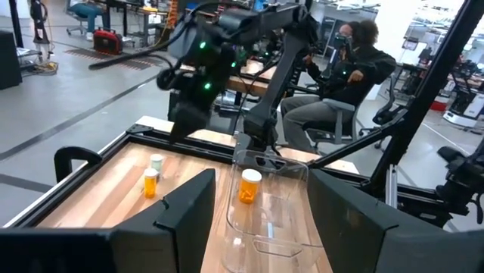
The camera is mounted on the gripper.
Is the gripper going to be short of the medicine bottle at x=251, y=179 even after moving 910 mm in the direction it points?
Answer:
nope
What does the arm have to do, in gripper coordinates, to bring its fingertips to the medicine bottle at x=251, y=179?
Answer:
right: 6 mm / down: 220 mm / forward: 392 mm
